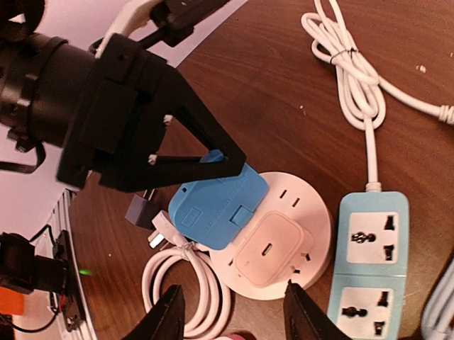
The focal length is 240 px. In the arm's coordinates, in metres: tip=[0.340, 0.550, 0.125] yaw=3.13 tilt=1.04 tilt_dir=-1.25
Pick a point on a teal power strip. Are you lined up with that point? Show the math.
Teal power strip: pixel (367, 290)
Going straight down, the gripper lands at: (297, 293)
Gap right in the picture: about 0.055 m
Gap up in the picture: about -0.005 m
Picture right, in the arm's axes = (cos(yaw), sin(yaw)) = (cos(3.13), sin(3.13)) = (-1.000, 0.012)
Picture up, in the arm's axes = (-sin(yaw), cos(yaw)) = (-0.012, -1.000)
Move = gap right * picture right + gap up * picture up = 0.055 * (-1.000, 0.012) + (-0.005) * (-0.012, -1.000) = (-0.055, 0.006) m
Target = tip + move = (0.340, 0.550) + (-0.055, 0.006) = (0.285, 0.556) m
Length of the move = sqrt((-0.055)^2 + 0.006^2) = 0.055 m
Lined up (within 0.02 m)? 0.055 >= 0.02, so no
